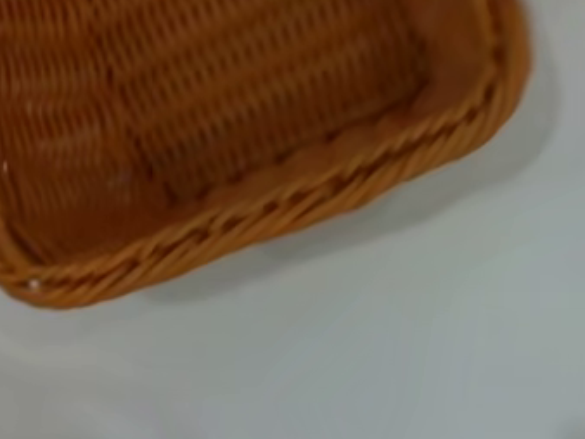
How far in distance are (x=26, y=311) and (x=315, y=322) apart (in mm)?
124

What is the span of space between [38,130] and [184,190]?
6.0 cm

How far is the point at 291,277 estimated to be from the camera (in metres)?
0.419

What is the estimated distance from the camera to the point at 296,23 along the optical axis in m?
0.422

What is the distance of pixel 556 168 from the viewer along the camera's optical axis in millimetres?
395

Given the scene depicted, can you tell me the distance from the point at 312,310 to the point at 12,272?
11.9 centimetres

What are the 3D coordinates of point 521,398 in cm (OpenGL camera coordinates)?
(8.6, -6.8, -39.0)

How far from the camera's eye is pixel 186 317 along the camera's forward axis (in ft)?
1.407

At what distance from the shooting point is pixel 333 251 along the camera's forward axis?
0.415 meters

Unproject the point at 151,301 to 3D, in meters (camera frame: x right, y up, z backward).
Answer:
(-0.057, -0.034, -0.433)

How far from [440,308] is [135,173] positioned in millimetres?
133

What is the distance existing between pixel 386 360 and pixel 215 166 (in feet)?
0.339

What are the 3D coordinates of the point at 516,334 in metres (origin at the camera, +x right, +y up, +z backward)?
(0.085, -0.044, -0.393)

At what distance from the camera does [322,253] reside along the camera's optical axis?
0.416 m

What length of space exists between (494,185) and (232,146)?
0.105m

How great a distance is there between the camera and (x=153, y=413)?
42.9 centimetres

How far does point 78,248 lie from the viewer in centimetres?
37.9

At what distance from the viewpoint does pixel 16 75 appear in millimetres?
406
